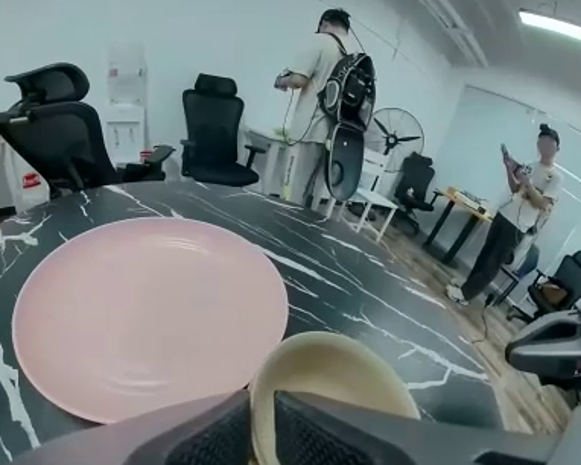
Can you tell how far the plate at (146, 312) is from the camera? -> Looks like 17.8 centimetres.
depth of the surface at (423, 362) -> Maybe 22.7 centimetres.
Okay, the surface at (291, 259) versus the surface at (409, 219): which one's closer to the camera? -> Going with the surface at (291, 259).
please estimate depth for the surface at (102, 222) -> About 29.2 centimetres from the camera.
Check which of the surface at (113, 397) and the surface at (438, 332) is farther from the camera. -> The surface at (438, 332) is further away.
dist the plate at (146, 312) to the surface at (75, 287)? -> Around 8.2 centimetres.
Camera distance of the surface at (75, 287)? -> Somewhere near 16.3 centimetres.
